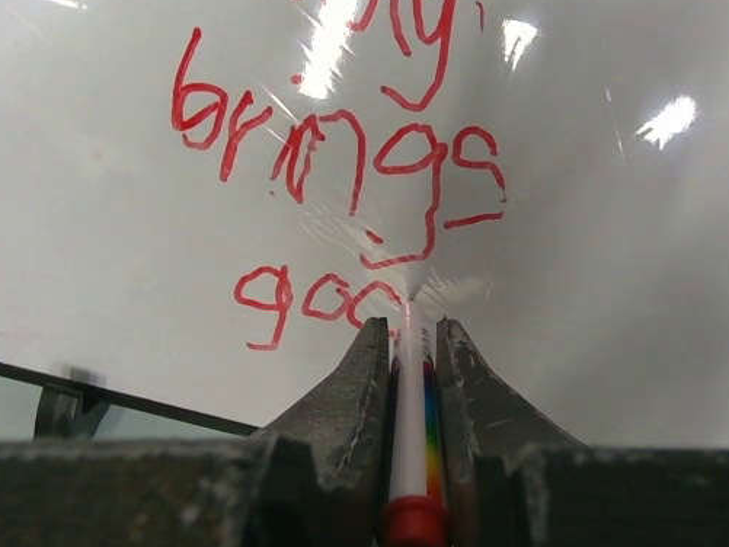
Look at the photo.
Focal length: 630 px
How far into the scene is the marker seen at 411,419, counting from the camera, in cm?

10.0

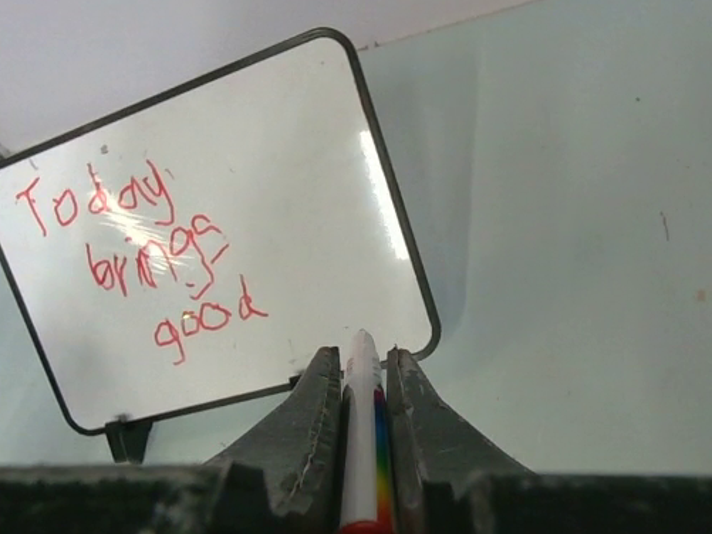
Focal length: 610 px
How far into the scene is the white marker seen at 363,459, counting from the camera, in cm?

9.3

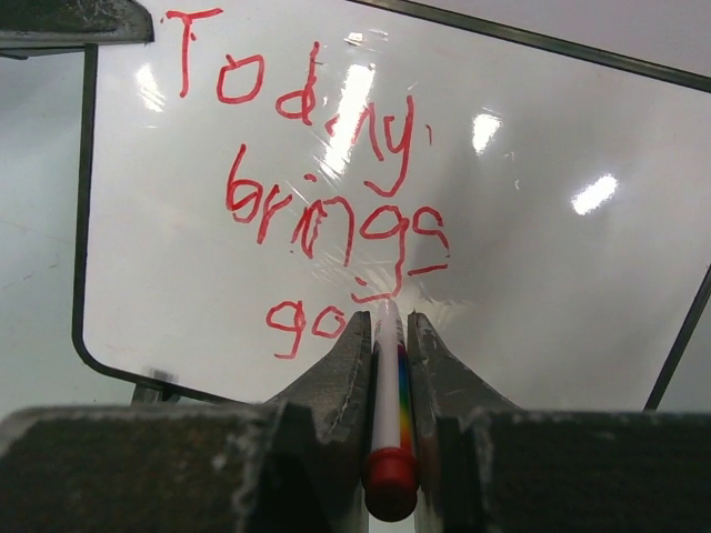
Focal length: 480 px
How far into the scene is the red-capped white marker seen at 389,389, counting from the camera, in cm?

9.9

